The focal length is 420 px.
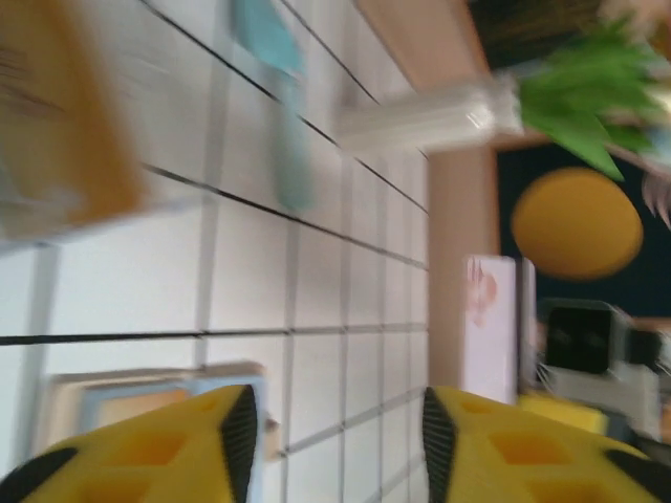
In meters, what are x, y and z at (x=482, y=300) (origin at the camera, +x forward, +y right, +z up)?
(0.165, 0.059, -0.018)

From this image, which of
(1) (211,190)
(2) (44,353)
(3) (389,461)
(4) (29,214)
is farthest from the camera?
(3) (389,461)

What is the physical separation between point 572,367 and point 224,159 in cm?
26.5

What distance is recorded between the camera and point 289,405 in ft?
1.170

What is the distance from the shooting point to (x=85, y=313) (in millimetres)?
210

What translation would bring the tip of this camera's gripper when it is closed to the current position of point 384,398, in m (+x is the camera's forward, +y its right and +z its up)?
(0.435, 0.063, -0.151)

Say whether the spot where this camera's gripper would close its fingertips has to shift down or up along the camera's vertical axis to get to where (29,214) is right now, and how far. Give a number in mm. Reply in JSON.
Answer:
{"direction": "up", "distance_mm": 47}

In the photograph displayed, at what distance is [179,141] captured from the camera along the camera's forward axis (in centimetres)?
26.8

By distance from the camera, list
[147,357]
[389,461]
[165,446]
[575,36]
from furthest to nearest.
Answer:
[575,36]
[389,461]
[147,357]
[165,446]

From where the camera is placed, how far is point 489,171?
748 millimetres

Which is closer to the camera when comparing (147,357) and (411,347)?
(147,357)

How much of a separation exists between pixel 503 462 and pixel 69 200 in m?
0.140

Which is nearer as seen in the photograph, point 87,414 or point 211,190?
point 87,414

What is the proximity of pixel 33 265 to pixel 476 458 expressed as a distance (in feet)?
0.678

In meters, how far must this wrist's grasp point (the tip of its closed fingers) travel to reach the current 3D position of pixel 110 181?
0.099

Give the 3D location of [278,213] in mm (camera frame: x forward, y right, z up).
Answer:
(355, -47, 35)

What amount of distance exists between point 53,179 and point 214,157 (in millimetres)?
168

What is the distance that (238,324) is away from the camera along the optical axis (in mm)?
306

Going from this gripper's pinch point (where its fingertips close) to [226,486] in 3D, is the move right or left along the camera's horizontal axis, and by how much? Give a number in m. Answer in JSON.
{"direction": "left", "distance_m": 0.022}

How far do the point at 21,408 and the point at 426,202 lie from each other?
2.118ft

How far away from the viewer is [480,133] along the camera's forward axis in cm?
39.2

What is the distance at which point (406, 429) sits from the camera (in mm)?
593

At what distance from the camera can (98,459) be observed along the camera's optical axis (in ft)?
0.202

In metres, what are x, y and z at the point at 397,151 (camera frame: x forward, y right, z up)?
(0.437, 0.068, 0.108)

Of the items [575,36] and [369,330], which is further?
[575,36]

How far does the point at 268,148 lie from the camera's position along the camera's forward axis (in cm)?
34.8

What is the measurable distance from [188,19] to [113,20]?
60 millimetres
